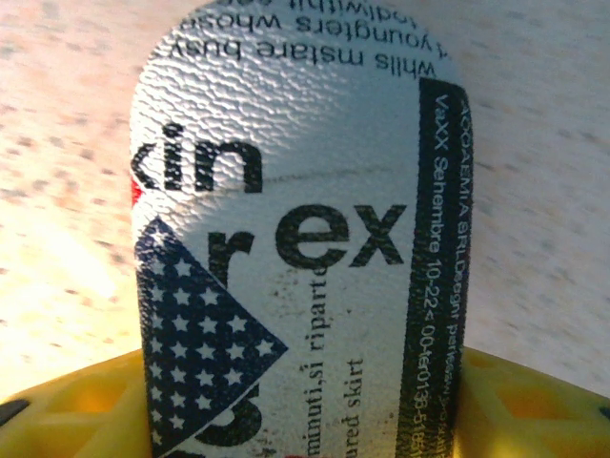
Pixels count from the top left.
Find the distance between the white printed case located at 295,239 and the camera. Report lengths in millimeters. Approx. 57 millimeters
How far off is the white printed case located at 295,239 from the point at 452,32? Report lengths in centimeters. Approx. 7.7 centimeters
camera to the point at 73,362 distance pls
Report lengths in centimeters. Approx. 10.0 centimeters
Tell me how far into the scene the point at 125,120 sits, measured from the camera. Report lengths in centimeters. Approx. 8.9 centimeters
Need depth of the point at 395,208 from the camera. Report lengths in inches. Approx. 2.3 inches
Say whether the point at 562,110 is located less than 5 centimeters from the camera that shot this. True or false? False
